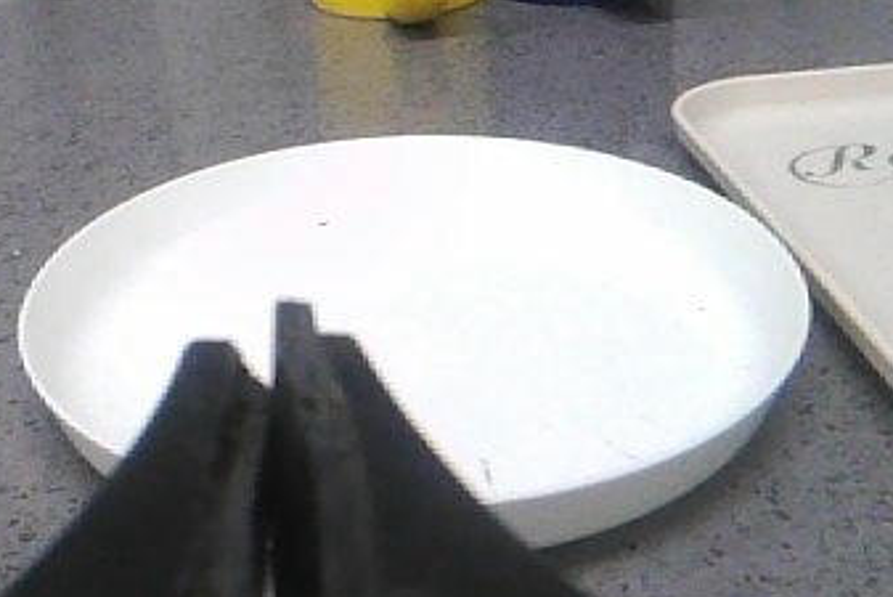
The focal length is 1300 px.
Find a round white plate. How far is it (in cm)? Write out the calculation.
Pixel: (584, 325)
Endpoints: (47, 261), (779, 383)
Span in the image = √((779 − 47)² + (383 − 261)²) = 742 px
Actual span ≈ 18.0 cm
Distance = focal length × actual span / span in the image = 1300 × 18.0 / 742 = 31.5 cm
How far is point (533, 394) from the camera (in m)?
0.295
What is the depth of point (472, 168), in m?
0.393
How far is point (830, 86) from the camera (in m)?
0.441
